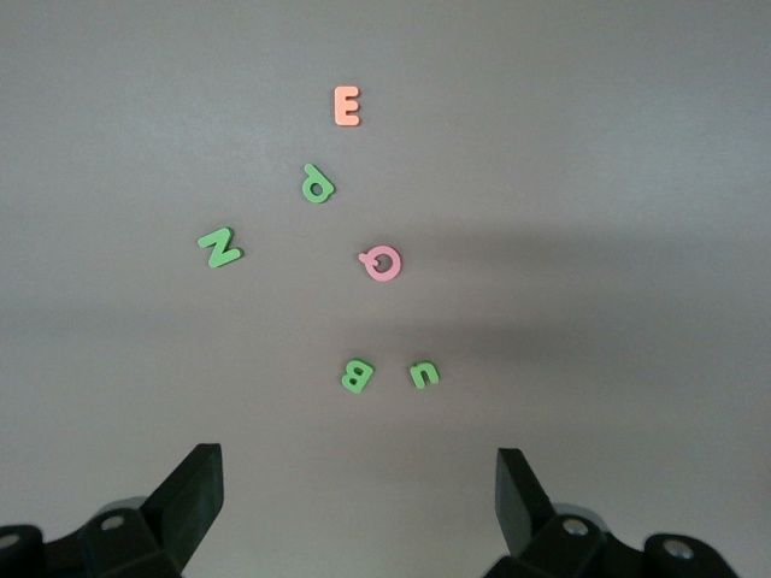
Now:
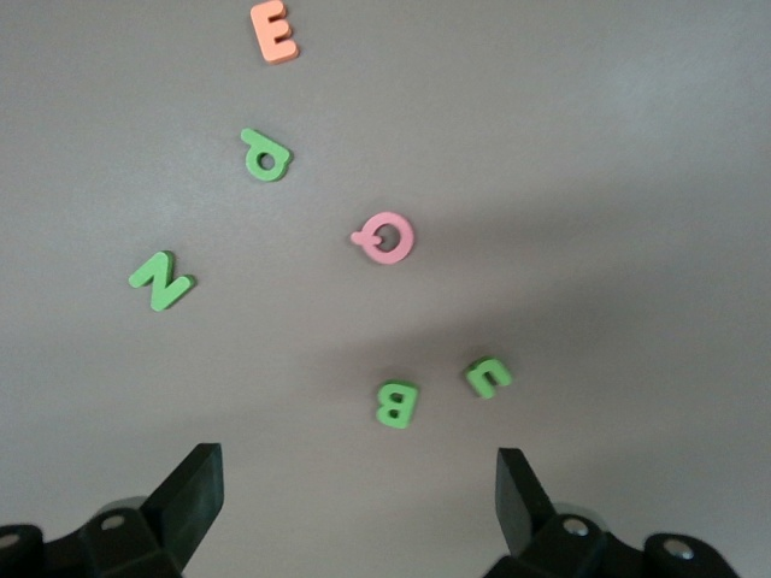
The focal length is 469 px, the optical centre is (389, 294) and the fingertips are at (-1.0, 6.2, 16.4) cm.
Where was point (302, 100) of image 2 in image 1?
[353, 155]
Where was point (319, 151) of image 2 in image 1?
[355, 191]
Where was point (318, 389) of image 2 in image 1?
[306, 351]
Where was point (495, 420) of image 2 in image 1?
[421, 404]
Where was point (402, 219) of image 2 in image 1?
[396, 253]
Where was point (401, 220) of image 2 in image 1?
[395, 254]
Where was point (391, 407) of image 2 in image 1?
[352, 377]
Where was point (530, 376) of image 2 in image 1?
[454, 380]
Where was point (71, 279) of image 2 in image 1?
[157, 229]
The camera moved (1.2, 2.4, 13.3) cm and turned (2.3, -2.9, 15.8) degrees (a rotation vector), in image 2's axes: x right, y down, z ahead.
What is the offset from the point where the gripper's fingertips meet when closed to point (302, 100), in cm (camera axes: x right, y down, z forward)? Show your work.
Same point in image 1: (353, 155)
Lens distortion: small
With the camera's turn undone = (353, 155) rotated by (-2.3, 2.9, -15.8) degrees = (343, 187)
Parallax in y = 187 - 100 = 87 px
Pixels from centre = 187 - 294 = -107 px
Depth = (focal length * move down - pixels from centre * move ahead) / parallax = (469 * 2.4 - (-107) * 13.3) / 87 = (1125.6 - (-1423.1)) / 87 = 2548.7 / 87 = 29.3 cm
Right of the camera = (x - centre x) * depth / focal length = (302 - 389) * 29.3 / 469 = -5.4 cm
Down from the camera = (y - centre y) * depth / focal length = (100 - 294) * 29.3 / 469 = -12.1 cm
From the fingertips = (right, down, depth) - fingertips = (-5.4, -12.1, 29.3) - (-1.0, 6.2, 16.4) = (-4.4, -18.3, 12.9) cm
Is that point where the fingertips would close? no
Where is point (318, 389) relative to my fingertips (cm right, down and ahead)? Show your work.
Same point in image 1: (306, 351)
Lens distortion: small
With the camera's turn undone = (306, 351) rotated by (-2.3, 2.9, -15.8) degrees = (351, 387)
Parallax in x = 351 - 318 = 33 px
Pixels from centre = 351 - 389 = -38 px
Depth = (focal length * move right - pixels from centre * move ahead) / parallax = (469 * 1.2 - (-38) * 13.3) / 33 = (562.8 - (-505.4)) / 33 = 1068.2 / 33 = 32.4 cm
Right of the camera = (x - centre x) * depth / focal length = (318 - 389) * 32.4 / 469 = -4.9 cm
Down from the camera = (y - centre y) * depth / focal length = (389 - 294) * 32.4 / 469 = 6.6 cm
From the fingertips = (right, down, depth) - fingertips = (-4.9, 6.6, 32.4) - (-1.0, 6.2, 16.4) = (-3.9, 0.4, 16.0) cm
Is that point where the fingertips would close? no
